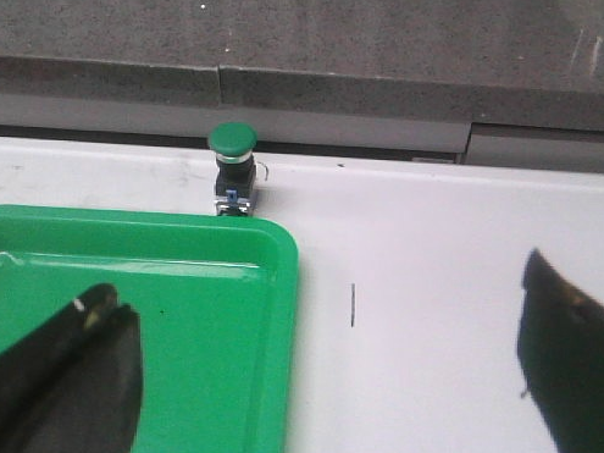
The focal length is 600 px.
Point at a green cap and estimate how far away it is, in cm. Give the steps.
Position in the image: (231, 141)
Edges: (209, 139), (256, 139)
Size in the image = 256 - 209 = 47 px
Physical size: about 3.7 cm
Distance = focal length * physical size / size in the image = 600 * 3.7 / 47 = 47.2 cm
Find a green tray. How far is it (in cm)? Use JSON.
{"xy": [209, 282], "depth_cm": 45.1}
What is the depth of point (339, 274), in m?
0.464
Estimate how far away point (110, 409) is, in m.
0.105
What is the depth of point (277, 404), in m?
0.354
